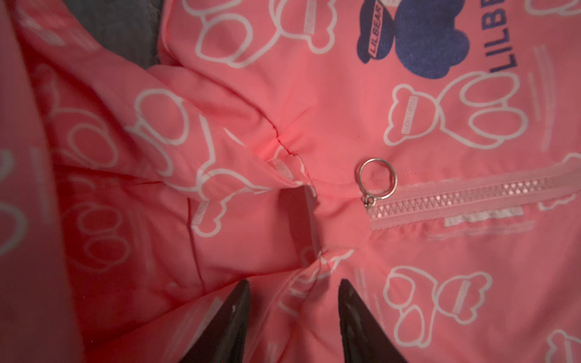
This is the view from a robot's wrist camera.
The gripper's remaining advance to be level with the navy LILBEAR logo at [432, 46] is 6.0 centimetres.
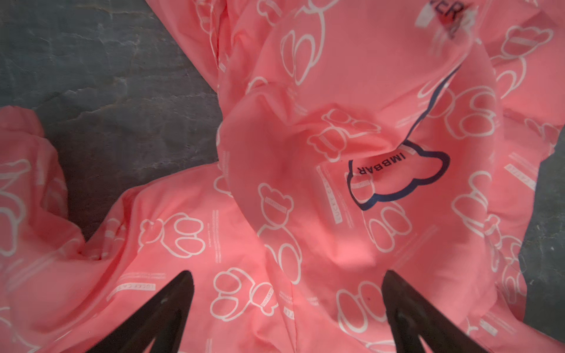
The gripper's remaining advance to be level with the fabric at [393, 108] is 4.5 centimetres.
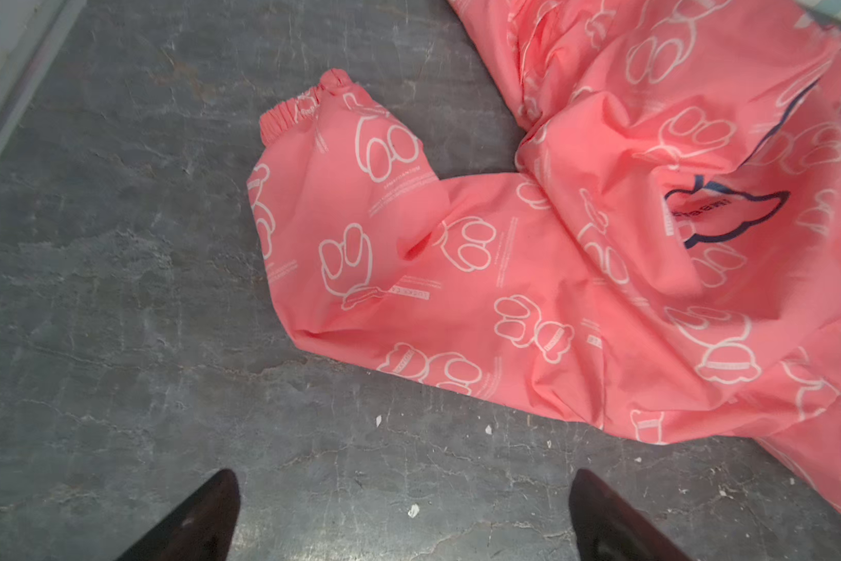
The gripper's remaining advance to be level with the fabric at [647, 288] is 14.7 centimetres.
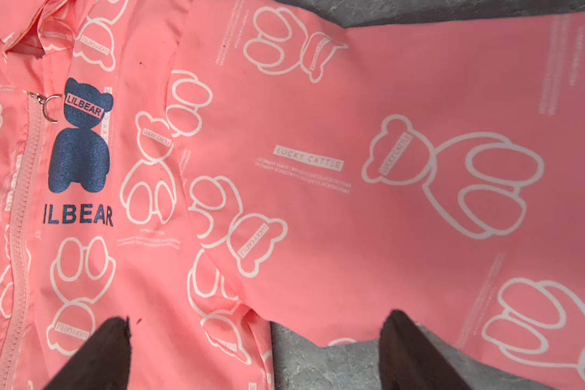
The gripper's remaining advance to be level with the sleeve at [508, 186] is 6.8 centimetres.
